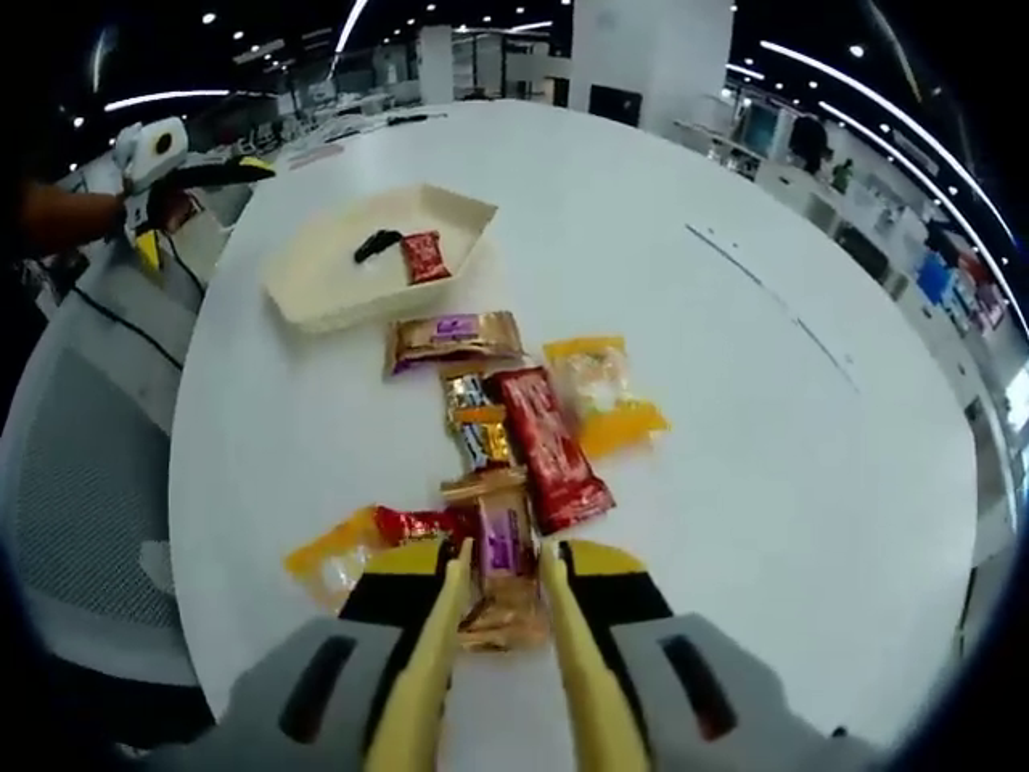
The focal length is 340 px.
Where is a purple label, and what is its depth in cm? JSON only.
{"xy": [459, 325], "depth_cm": 19.7}
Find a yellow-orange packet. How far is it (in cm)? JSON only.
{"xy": [616, 418], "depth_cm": 16.5}
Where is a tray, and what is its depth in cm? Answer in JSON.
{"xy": [323, 293], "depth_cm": 24.2}
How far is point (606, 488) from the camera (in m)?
0.150
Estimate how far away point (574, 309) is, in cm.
23.7
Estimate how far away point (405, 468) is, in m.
0.166
